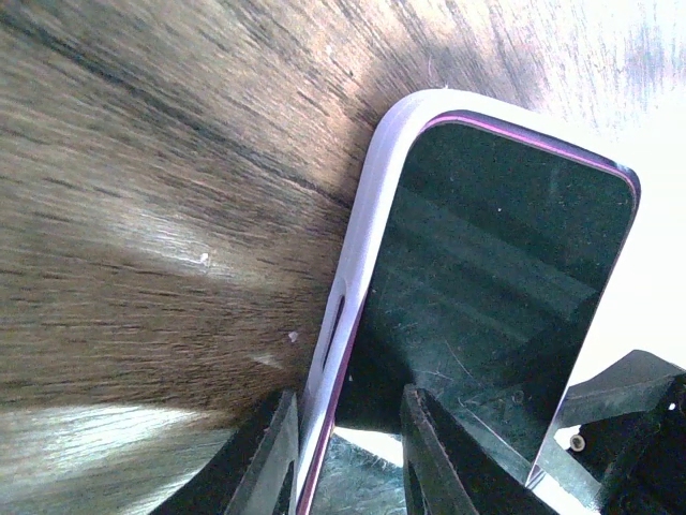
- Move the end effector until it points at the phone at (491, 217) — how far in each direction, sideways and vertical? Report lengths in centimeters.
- 3.0 cm to the right; 4.2 cm up
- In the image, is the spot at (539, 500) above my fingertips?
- no
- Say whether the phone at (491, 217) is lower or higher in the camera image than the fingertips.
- higher
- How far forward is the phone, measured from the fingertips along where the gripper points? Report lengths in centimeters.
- 1.4 cm
